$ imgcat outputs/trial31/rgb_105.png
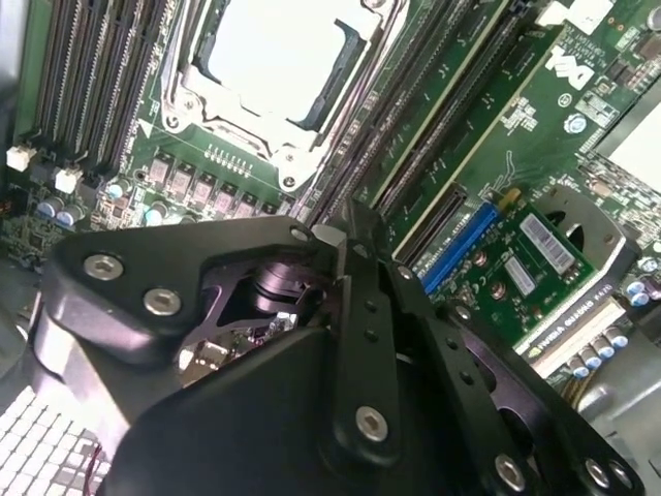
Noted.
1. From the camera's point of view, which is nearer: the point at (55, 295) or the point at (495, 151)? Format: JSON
{"answer": "point at (55, 295)"}
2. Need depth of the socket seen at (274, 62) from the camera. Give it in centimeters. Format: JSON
{"answer_cm": 15.6}
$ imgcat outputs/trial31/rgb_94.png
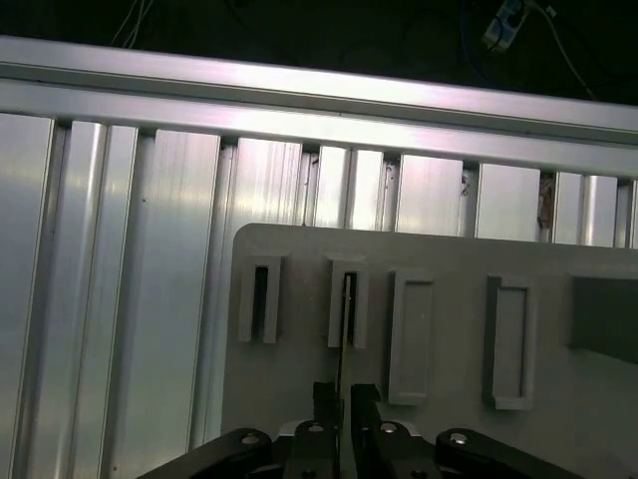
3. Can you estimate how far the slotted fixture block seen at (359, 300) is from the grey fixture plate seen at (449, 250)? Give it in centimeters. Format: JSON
{"answer_cm": 5.4}
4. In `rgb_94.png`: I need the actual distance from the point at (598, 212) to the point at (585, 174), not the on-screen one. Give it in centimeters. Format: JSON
{"answer_cm": 2.0}
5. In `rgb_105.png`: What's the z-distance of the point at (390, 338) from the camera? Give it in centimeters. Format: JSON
{"answer_cm": 9.0}
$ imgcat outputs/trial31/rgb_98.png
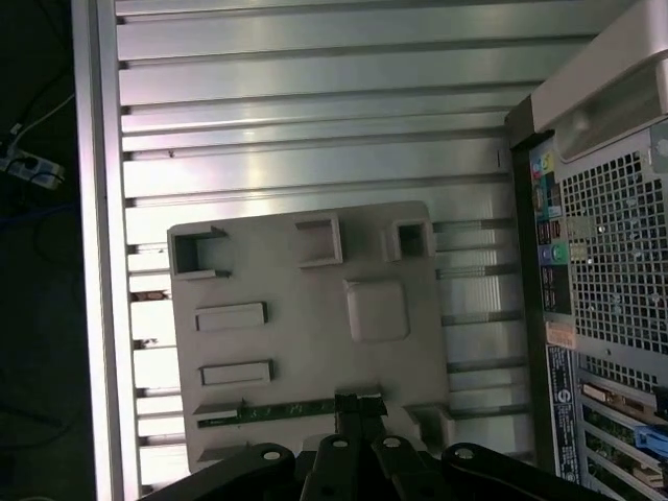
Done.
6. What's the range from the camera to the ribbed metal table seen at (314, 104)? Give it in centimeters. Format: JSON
{"answer_cm": 35.4}
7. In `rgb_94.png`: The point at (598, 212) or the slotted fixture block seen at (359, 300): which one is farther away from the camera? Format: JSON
{"answer": "point at (598, 212)"}
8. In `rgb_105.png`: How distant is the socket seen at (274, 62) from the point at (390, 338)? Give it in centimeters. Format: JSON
{"answer_cm": 11.7}
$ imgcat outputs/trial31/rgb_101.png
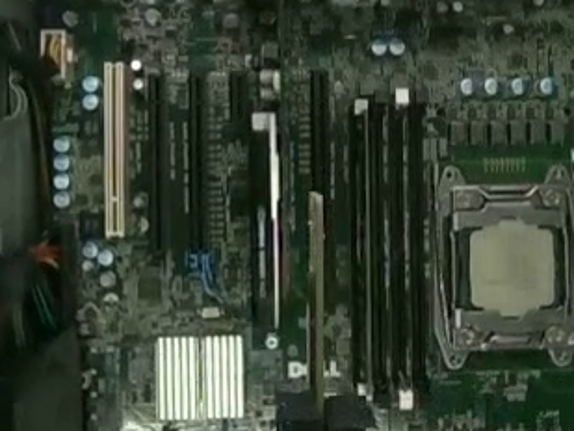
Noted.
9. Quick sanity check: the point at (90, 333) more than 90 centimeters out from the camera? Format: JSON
{"answer": false}
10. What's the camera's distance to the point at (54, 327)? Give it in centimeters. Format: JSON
{"answer_cm": 33.7}
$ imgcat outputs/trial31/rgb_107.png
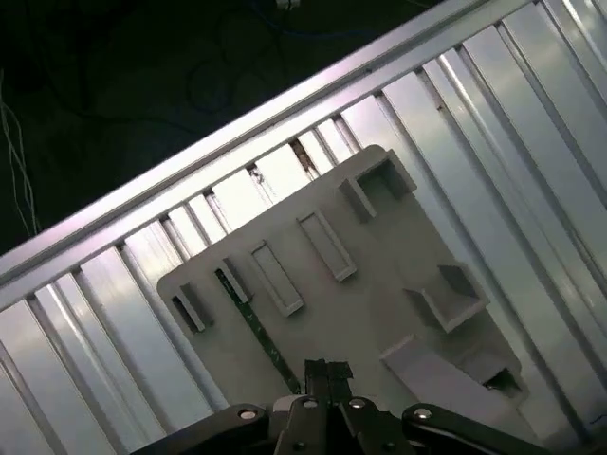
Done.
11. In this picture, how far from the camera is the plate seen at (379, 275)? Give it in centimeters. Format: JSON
{"answer_cm": 29.1}
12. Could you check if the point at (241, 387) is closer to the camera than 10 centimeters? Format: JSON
{"answer": false}
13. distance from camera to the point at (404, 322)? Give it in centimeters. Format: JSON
{"answer_cm": 29.1}
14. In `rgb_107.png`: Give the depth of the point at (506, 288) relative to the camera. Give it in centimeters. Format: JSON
{"answer_cm": 30.2}
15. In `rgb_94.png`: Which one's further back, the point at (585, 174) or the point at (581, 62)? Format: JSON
{"answer": "point at (581, 62)"}
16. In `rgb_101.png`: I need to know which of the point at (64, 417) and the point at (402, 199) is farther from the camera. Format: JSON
{"answer": "point at (402, 199)"}
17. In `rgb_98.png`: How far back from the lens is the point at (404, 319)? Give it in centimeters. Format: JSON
{"answer_cm": 20.2}
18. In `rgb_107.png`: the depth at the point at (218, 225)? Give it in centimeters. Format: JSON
{"answer_cm": 29.7}
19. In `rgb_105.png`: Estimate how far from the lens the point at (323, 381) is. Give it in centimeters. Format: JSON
{"answer_cm": 7.5}
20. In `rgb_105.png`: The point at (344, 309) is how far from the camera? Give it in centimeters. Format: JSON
{"answer_cm": 9.2}
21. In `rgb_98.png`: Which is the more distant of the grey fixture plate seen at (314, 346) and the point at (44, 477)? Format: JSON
{"answer": "point at (44, 477)"}
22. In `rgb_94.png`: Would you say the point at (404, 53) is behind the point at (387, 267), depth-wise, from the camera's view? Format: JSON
{"answer": true}
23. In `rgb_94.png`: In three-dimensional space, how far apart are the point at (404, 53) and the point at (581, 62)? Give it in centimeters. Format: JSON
{"answer_cm": 48.8}
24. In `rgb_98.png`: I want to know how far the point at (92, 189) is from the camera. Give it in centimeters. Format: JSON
{"answer_cm": 34.5}
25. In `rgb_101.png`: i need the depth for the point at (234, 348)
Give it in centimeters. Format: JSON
{"answer_cm": 37.2}
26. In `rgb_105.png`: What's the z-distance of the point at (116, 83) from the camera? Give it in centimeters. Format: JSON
{"answer_cm": 16.7}
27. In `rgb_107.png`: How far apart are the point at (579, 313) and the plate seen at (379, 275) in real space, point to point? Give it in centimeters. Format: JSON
{"answer_cm": 17.0}
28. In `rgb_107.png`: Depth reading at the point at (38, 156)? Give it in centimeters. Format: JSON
{"answer_cm": 111.4}
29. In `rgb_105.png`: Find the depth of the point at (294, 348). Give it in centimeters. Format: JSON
{"answer_cm": 8.3}
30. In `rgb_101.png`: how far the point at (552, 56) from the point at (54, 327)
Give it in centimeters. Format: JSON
{"answer_cm": 28.0}
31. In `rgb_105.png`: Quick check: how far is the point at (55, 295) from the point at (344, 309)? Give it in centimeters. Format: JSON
{"answer_cm": 5.5}
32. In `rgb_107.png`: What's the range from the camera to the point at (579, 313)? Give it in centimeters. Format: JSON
{"answer_cm": 30.3}
